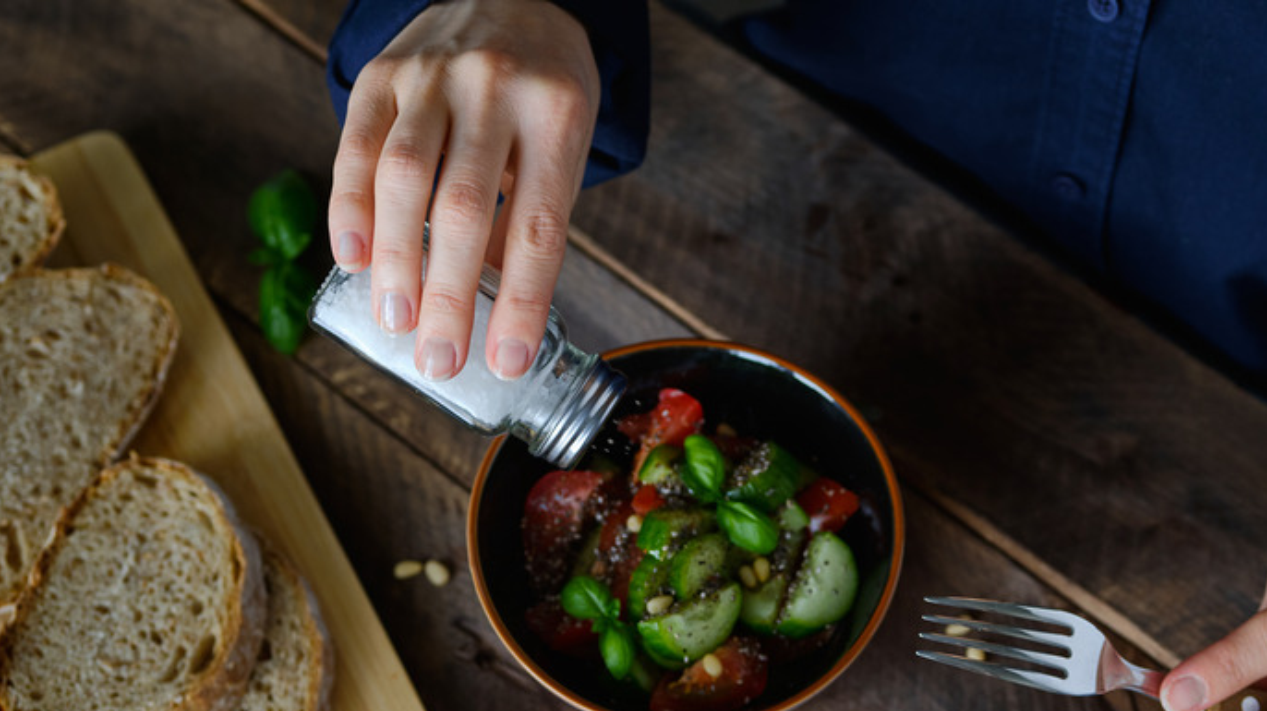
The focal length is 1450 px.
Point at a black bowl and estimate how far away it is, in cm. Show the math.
Pixel: (752, 414)
Edge pixels: (490, 621), (874, 436)
Apparent size = √((874 - 490)² + (621 - 436)²) = 426 px
True size ≈ 15.1 cm
Distance = focal length × true size / apparent size = 1450 × 15.1 / 426 = 51.4 cm
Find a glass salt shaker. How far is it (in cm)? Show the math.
Pixel: (475, 390)
Edge pixels: (313, 305), (604, 420)
Apparent size = √((604 - 313)² + (420 - 305)²) = 313 px
True size ≈ 10.3 cm
Distance = focal length × true size / apparent size = 1450 × 10.3 / 313 = 47.7 cm
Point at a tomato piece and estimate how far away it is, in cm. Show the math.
Pixel: (556, 523)
Edge pixels: (536, 590), (573, 471)
Apparent size = √((573 - 536)² + (590 - 471)²) = 125 px
True size ≈ 4.4 cm
Distance = focal length × true size / apparent size = 1450 × 4.4 / 125 = 51.0 cm
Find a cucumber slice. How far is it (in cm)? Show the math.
Pixel: (820, 588)
Edge pixels: (795, 636), (843, 542)
Apparent size = √((843 - 795)² + (636 - 542)²) = 106 px
True size ≈ 3.6 cm
Distance = focal length × true size / apparent size = 1450 × 3.6 / 106 = 49.2 cm
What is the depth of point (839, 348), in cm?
60.2
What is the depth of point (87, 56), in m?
0.657
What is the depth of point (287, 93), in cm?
64.8
